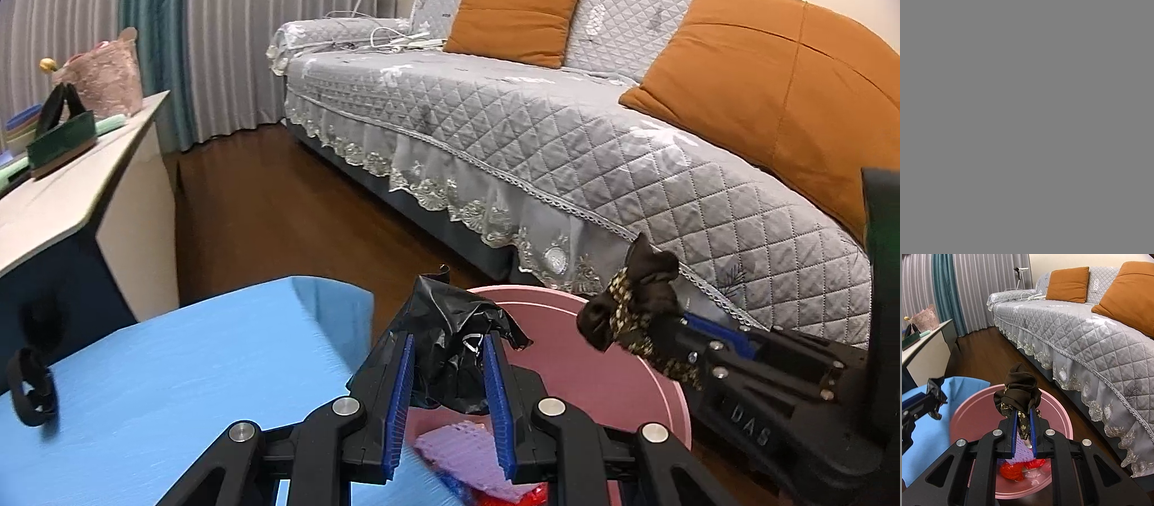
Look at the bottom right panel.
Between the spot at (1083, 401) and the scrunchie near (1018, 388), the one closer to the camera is the scrunchie near (1018, 388).
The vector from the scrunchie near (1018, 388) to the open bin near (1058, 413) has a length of 14.1 cm.
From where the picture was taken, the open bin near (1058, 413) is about 23.0 cm away.
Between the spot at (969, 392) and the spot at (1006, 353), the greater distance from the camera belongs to the spot at (1006, 353).
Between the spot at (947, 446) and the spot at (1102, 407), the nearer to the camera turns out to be the spot at (947, 446).
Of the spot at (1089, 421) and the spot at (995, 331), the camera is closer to the spot at (1089, 421).
